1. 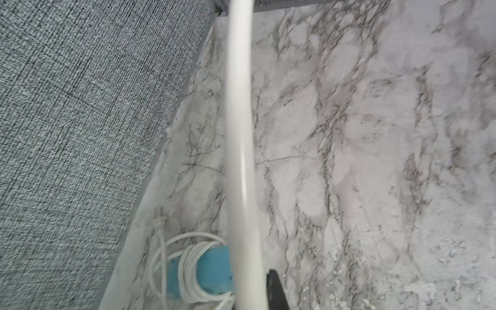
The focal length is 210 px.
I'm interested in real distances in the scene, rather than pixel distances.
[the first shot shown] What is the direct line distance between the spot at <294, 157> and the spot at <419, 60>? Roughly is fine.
24 centimeters
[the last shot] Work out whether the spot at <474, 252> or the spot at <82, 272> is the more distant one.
the spot at <82, 272>
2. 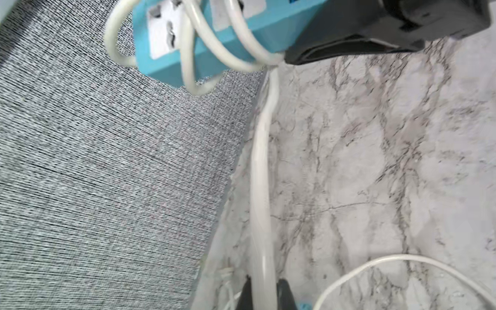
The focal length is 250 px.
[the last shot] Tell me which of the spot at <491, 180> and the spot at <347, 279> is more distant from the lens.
the spot at <347, 279>
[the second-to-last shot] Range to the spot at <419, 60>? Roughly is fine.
34 centimeters
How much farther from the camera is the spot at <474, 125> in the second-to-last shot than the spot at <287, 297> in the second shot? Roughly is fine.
21 centimeters
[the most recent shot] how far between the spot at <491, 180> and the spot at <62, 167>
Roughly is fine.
61 centimeters
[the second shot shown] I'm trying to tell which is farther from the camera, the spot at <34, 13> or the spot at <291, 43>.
the spot at <34, 13>
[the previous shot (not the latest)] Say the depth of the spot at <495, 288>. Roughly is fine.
22 centimeters
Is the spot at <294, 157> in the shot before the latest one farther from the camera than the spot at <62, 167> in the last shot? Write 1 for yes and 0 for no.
0
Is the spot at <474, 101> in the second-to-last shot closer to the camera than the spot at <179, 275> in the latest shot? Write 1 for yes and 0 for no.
1
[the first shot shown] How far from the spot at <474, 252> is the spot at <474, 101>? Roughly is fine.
19 centimeters
